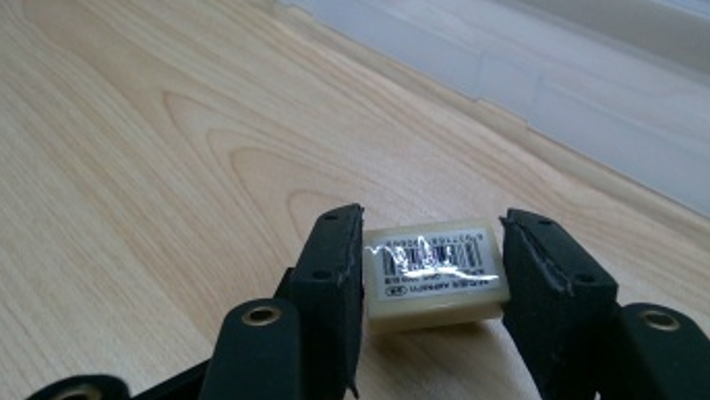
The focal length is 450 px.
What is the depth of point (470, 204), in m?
0.140
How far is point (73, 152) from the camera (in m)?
0.158
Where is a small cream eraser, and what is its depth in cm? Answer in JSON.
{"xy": [431, 272], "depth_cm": 9.2}
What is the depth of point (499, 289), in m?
0.091
